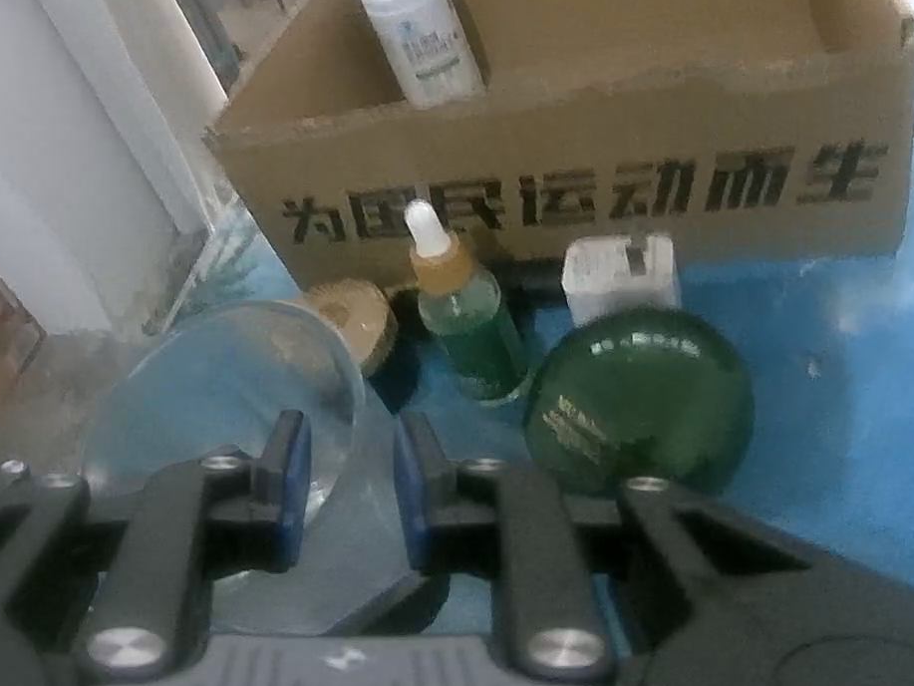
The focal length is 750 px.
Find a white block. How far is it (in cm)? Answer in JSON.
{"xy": [620, 269], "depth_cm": 28.0}
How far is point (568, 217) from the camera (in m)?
0.321
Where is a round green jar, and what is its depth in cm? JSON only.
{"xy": [640, 404], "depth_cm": 22.9}
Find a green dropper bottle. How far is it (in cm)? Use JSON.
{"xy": [465, 314], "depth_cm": 29.0}
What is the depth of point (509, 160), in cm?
30.4
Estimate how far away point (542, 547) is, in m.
0.075
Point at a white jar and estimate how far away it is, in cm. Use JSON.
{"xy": [421, 25], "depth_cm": 45.4}
